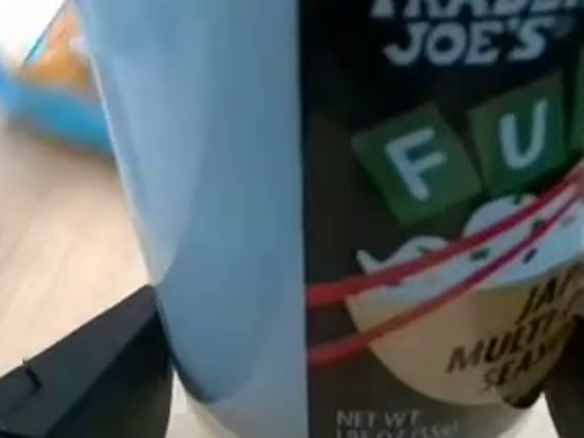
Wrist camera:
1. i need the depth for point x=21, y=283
6.4 in.
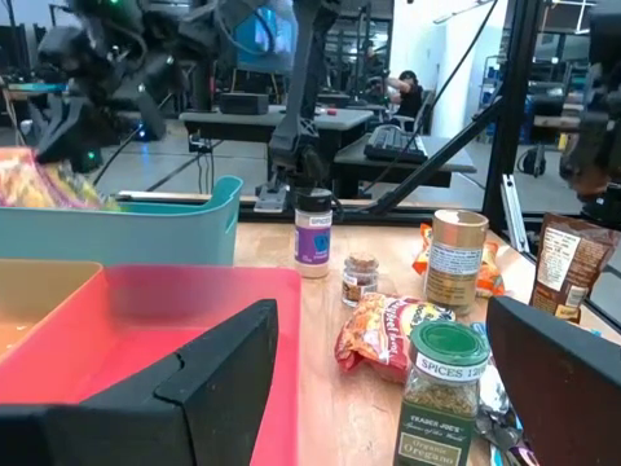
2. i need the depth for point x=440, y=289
18.6 in.
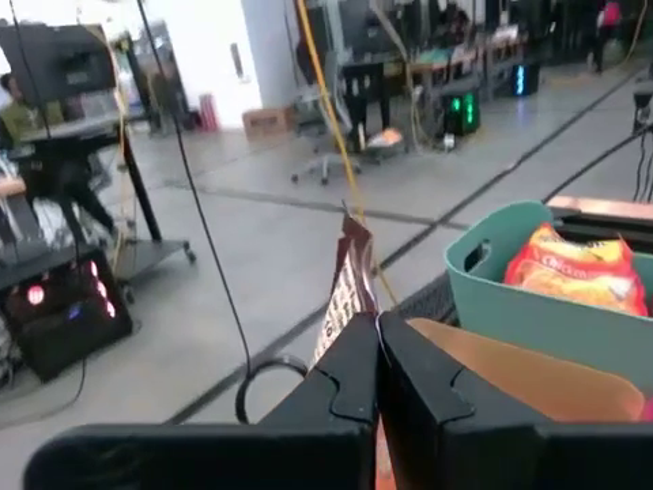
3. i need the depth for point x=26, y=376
77.4 in.
